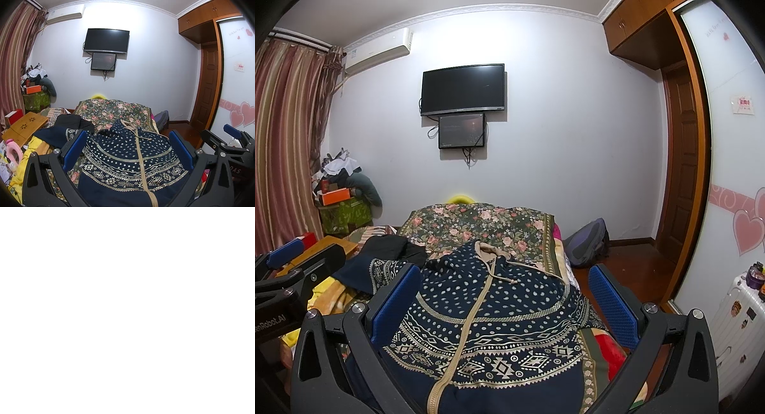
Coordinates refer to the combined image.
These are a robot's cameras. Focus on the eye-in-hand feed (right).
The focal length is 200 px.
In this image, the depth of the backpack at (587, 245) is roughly one hundred forty-nine centimetres.
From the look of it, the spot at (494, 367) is twenty-three centimetres from the camera.
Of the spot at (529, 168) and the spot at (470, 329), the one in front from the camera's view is the spot at (470, 329).
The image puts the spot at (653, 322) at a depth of five centimetres.
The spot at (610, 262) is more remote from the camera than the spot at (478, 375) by one hundred thirty-seven centimetres.
